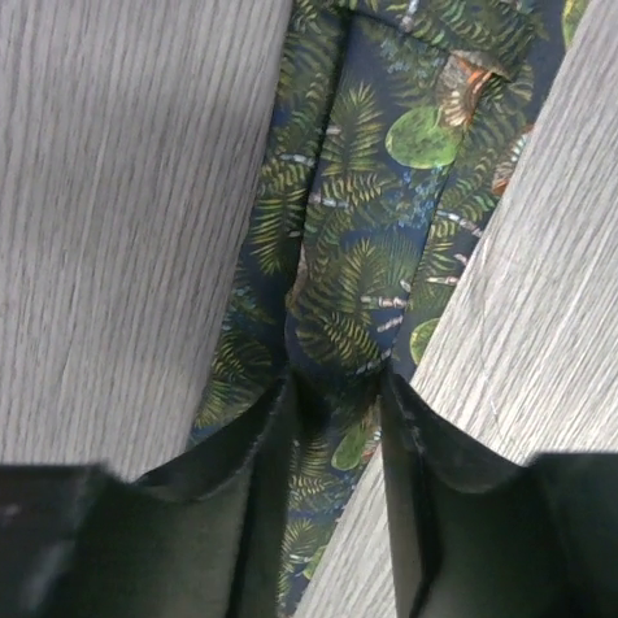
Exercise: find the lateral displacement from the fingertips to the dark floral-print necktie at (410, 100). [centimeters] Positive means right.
1.7
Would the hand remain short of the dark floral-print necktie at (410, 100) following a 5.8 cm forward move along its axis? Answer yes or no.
No.
